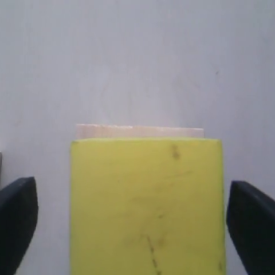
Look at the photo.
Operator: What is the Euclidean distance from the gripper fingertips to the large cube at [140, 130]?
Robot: 6.1 centimeters
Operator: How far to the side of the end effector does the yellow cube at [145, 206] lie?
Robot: 0.3 centimeters right
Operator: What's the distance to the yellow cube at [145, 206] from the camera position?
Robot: 10.6 centimeters
